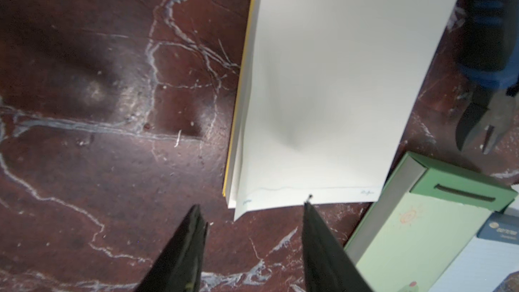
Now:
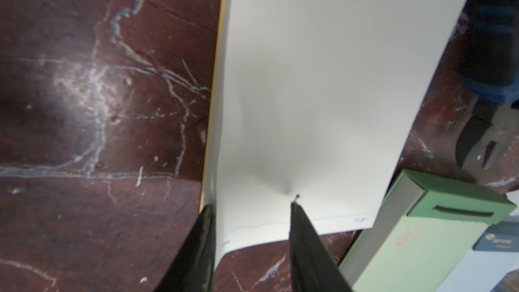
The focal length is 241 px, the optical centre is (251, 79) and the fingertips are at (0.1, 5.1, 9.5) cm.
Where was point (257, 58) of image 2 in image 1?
[279, 40]
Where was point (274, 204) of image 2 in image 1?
[290, 169]
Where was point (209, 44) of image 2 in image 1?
[240, 27]
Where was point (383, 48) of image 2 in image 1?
[386, 35]
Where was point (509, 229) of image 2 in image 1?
[514, 222]
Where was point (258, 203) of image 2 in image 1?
[277, 167]
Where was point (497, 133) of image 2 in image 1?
[493, 118]
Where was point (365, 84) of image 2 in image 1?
[371, 67]
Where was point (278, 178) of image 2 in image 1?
[294, 145]
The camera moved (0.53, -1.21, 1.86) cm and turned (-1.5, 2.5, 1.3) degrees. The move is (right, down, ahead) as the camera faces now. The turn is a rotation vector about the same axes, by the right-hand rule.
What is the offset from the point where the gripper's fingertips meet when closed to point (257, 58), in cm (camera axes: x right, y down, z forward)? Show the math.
Same point in image 1: (279, 40)
Lens distortion: small, but non-square pixels can throw off triangulation
Estimated depth ≈ 8.7 cm
Right of the camera = (x − centre x) × depth / focal length = (257 − 251) × 8.7 / 241 = 0.2 cm
Down from the camera = (y − centre y) × depth / focal length = (58 − 79) × 8.7 / 241 = -0.8 cm
From the fingertips = (right, down, depth) − fingertips = (0.2, -0.8, 8.7) − (0.1, 5.1, 9.5) = (0.1, -5.9, -0.8) cm
Would the fingertips close on that exact spot? no
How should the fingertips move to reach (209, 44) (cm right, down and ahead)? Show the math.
Same point in image 1: (240, 27)
Lens distortion: small
Without the rotation = (240, 27) rotated by (1.5, -2.5, -1.3) degrees = (228, 21)
Shift in y = 21 − 44 = -23 px
Pixels from centre = 21 − 79 = -58 px
Depth = (focal length × move down − pixels from centre × move ahead) / shift = (241 × (-1.21) − (-58) × 1.86) / (-23) = (-291.61 − (-107.88)) / (-23) = -183.73 / (-23) = 8.0 cm
Right of the camera = (x − centre x) × depth / focal length = (209 − 251) × 8.0 / 241 = -1.4 cm
Down from the camera = (y − centre y) × depth / focal length = (44 − 79) × 8.0 / 241 = -1.2 cm
From the fingertips = (right, down, depth) − fingertips = (-1.4, -1.2, 8.0) − (0.1, 5.1, 9.5) = (-1.5, -6.3, -1.5) cm
Would the fingertips close on that exact spot? no
